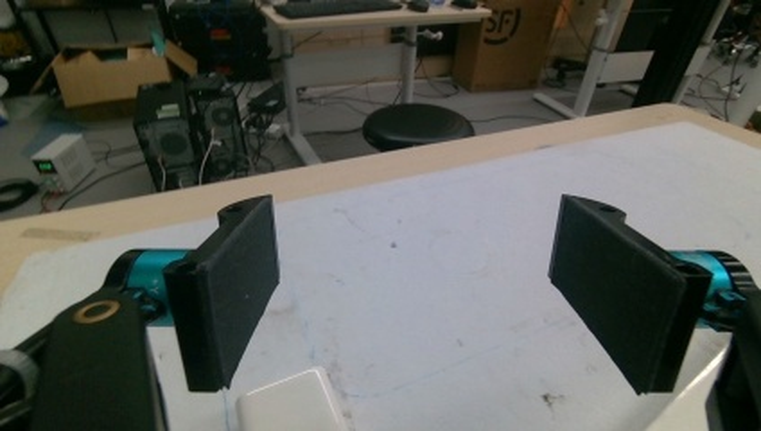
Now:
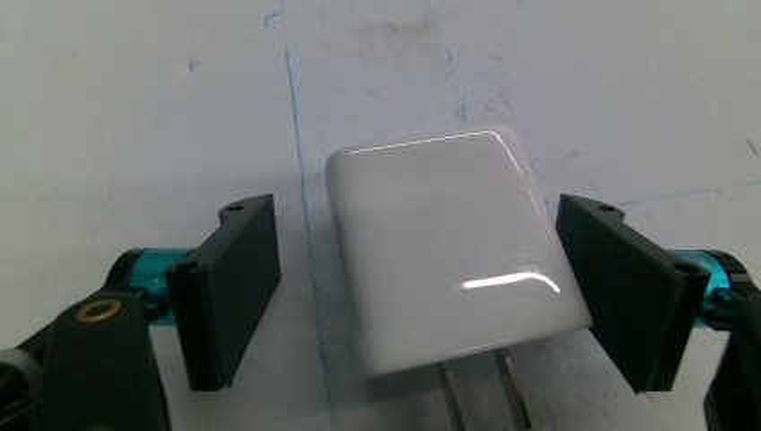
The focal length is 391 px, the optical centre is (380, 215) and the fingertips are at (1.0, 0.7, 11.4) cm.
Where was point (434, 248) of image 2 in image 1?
out of view
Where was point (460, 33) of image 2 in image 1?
[311, 308]
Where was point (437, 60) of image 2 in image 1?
[298, 326]
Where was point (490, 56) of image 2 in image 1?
[328, 318]
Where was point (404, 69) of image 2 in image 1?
[281, 335]
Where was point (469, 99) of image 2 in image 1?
[316, 346]
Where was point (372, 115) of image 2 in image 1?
[263, 367]
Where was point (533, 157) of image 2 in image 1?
[350, 372]
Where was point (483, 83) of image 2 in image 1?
[324, 335]
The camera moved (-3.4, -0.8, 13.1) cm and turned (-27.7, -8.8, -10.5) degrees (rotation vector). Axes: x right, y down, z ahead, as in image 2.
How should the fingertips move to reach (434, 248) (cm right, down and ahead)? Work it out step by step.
Same point in image 1: out of view, so can't triangulate
Estimated depth ≈ 7.9 cm
Right of the camera = (x − centre x) × depth ÷ focal length = (434 − 380) × 7.9 ÷ 391 = 1.1 cm
Down from the camera = (y − centre y) × depth ÷ focal length = (248 − 215) × 7.9 ÷ 391 = 0.7 cm
From the fingertips = (right, down, depth) − fingertips = (1.1, 0.7, 7.9) − (1.0, 0.7, 11.4) = (0.1, 0.0, -3.5) cm
If I closed now, would that point be between the fingertips? maybe
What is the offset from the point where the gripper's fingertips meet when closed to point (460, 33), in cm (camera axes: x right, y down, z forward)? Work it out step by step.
Same point in image 1: (311, 308)
Lens distortion: small
Without the rotation = (311, 308) rotated by (27.7, 8.8, 10.5) degrees = (374, 107)
Shift in x = 374 − 460 = -86 px
Pixels from centre = 374 − 380 = -6 px
Depth = (focal length × move right − pixels from centre × move ahead) ÷ shift = (391 × (-3.4) − (-6) × 13.1) ÷ (-86) = (-1329.4 − (-78.6)) ÷ (-86) = -1250.8 ÷ (-86) = 14.5 cm
Right of the camera = (x − centre x) × depth ÷ focal length = (460 − 380) × 14.5 ÷ 391 = 3.0 cm
Down from the camera = (y − centre y) × depth ÷ focal length = (33 − 215) × 14.5 ÷ 391 = -6.7 cm
From the fingertips = (right, down, depth) − fingertips = (3.0, -6.7, 14.5) − (1.0, 0.7, 11.4) = (2.0, -7.4, 3.1) cm
If I closed now, would that point be between the fingertips? no
